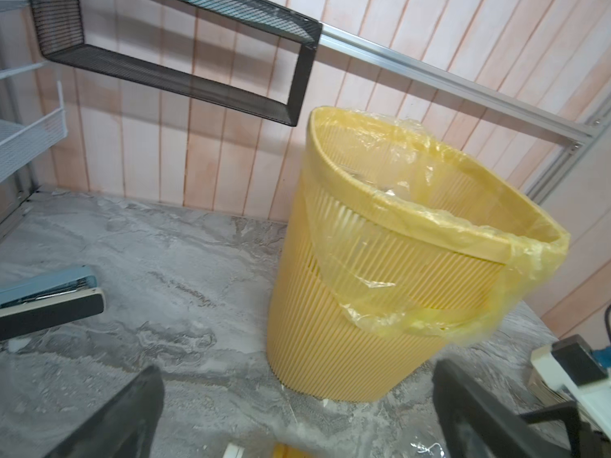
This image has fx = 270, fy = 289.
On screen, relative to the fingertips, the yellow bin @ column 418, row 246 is higher.
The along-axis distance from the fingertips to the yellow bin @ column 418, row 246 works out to 4.4 inches.
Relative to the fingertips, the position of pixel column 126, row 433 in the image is lower.
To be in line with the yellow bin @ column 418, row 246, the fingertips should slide 3.6 inches right.
